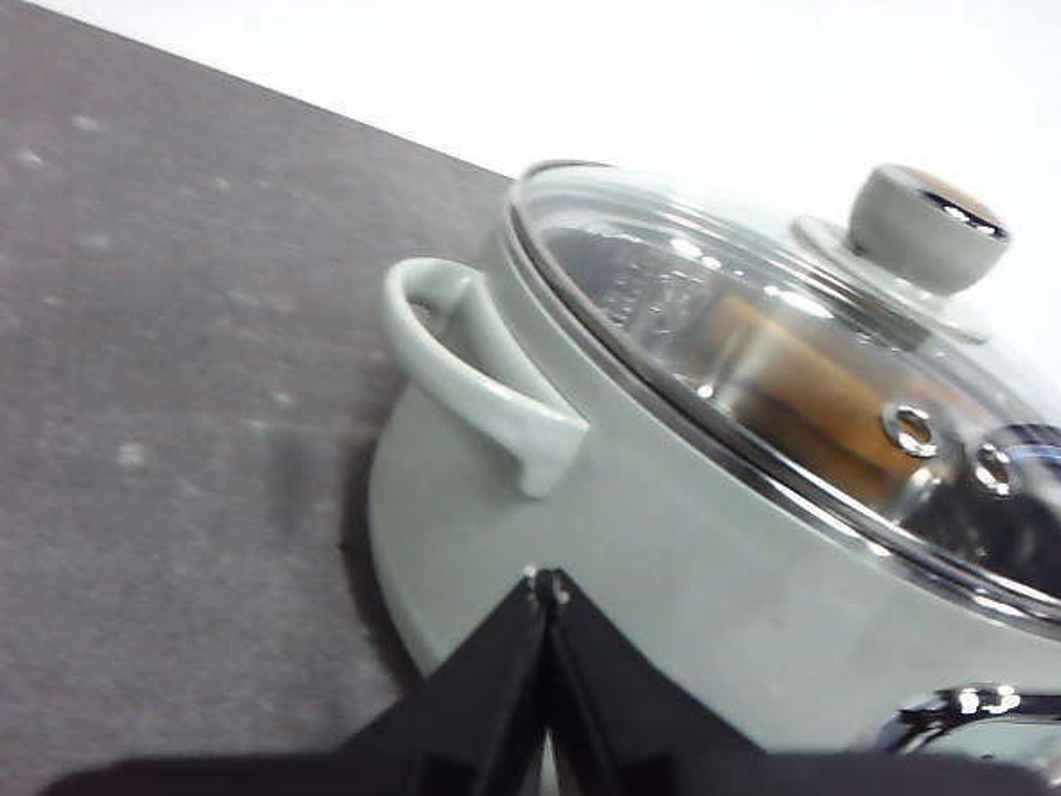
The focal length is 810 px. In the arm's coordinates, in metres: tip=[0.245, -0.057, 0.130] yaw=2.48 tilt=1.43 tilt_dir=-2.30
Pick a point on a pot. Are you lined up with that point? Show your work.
Pot: pixel (623, 539)
Going straight down, the gripper lands: below the image
Error right in the image ≈ 0.029 m
Error up in the image ≈ 0.053 m
Image right, in the arm's axes = (cos(yaw), sin(yaw)) = (cos(2.48), sin(2.48)) = (-0.789, 0.614)
Image up, in the arm's axes = (-sin(yaw), cos(yaw)) = (-0.614, -0.789)
Move = error right · image right + error up · image up = 0.029 · (-0.789, 0.614) + 0.053 · (-0.614, -0.789) = (-0.055, -0.024) m
New position = tip + move = (0.245, -0.057) + (-0.055, -0.024) = (0.190, -0.081) m
Length of the move = √((-0.055)² + (-0.024)²) = 0.060 m
Lined up (within 0.02 m)? 0.060 ≥ 0.02, so no
